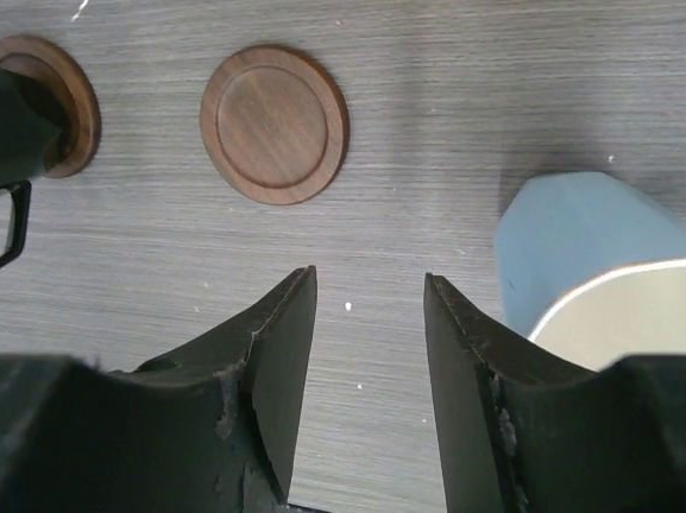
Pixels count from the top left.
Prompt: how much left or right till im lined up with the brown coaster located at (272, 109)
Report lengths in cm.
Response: Left by 6 cm

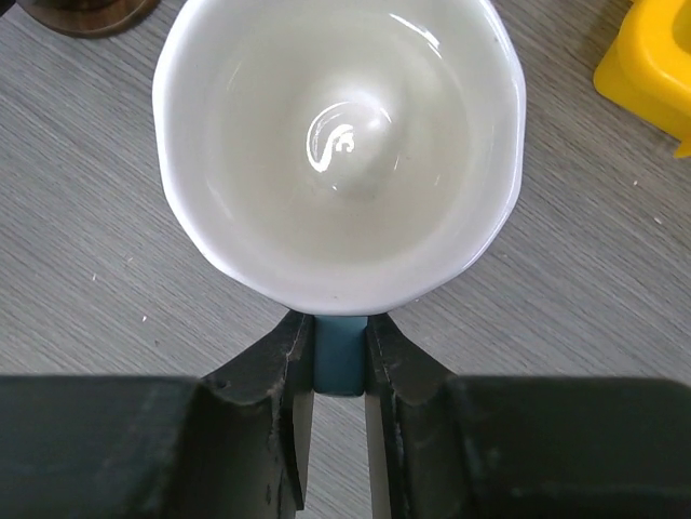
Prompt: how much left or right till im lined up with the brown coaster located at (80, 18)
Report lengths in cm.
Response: Left by 13 cm

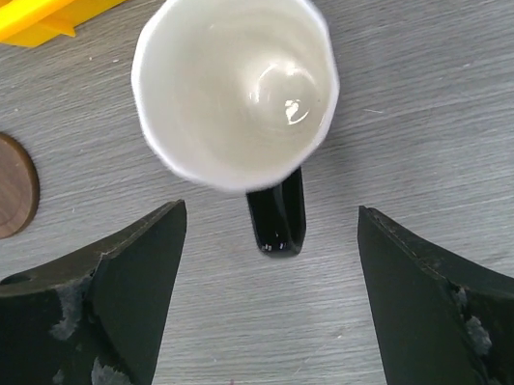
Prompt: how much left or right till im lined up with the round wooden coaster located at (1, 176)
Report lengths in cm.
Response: Left by 23 cm

